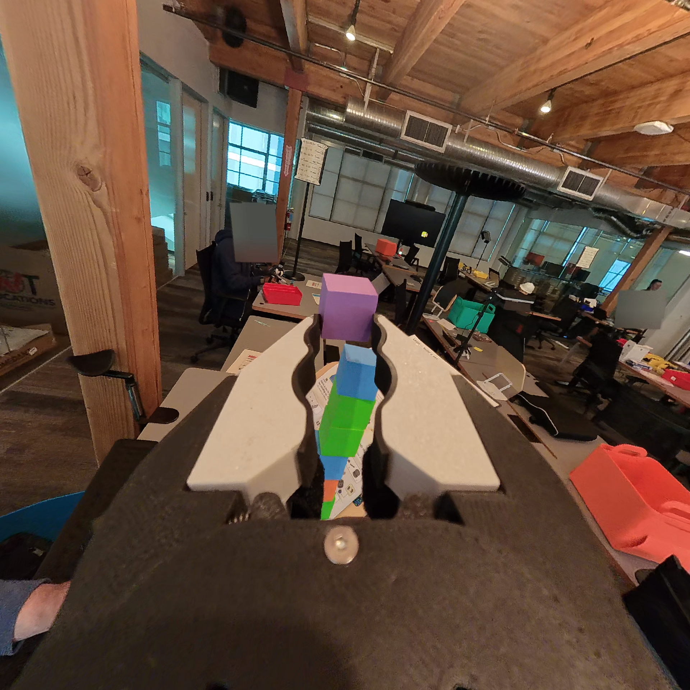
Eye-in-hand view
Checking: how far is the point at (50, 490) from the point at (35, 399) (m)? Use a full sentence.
In the real scene, the point at (50, 490) and the point at (35, 399) are separated by 0.84 metres, point to point.
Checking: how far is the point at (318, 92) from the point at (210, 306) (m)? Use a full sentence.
In the real scene, the point at (318, 92) and the point at (210, 306) are separated by 3.93 metres, point to point.
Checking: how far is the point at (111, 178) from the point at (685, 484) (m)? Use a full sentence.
In the real scene, the point at (111, 178) and the point at (685, 484) are separated by 5.08 metres, point to point.
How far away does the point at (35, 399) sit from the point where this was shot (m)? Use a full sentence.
The point at (35, 399) lies at roughly 2.01 metres from the camera.
